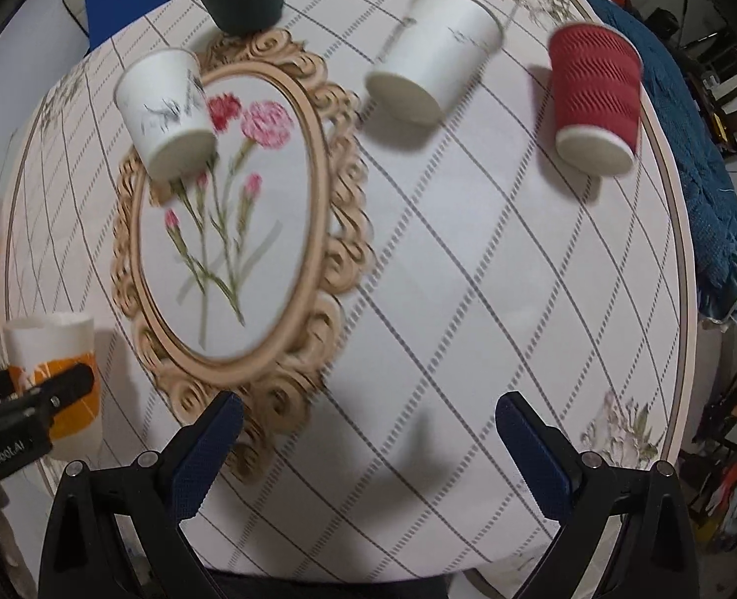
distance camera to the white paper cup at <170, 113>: 13.2 centimetres
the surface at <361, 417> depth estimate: 18.6 centimetres
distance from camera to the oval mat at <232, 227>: 18.6 centimetres
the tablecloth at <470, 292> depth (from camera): 18.5 centimetres
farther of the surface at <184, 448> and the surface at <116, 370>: the surface at <116, 370>
